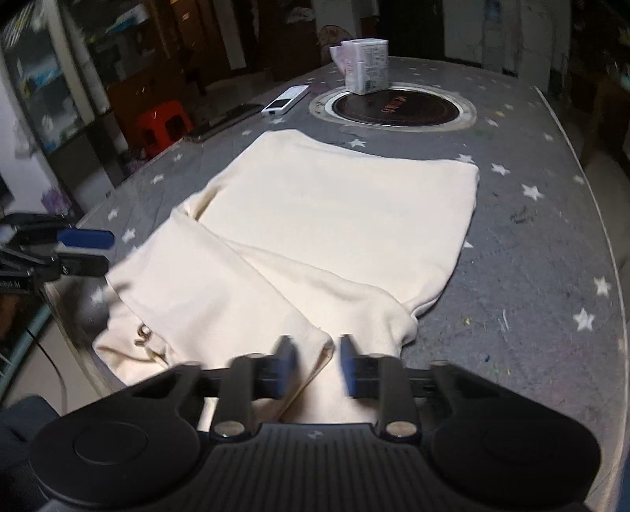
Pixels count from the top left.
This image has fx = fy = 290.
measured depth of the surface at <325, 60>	321.4 centimeters
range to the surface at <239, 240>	25.2 centimeters
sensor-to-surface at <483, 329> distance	17.2 centimeters
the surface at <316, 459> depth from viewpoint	4.8 centimeters
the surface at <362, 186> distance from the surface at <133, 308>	23.3 centimeters
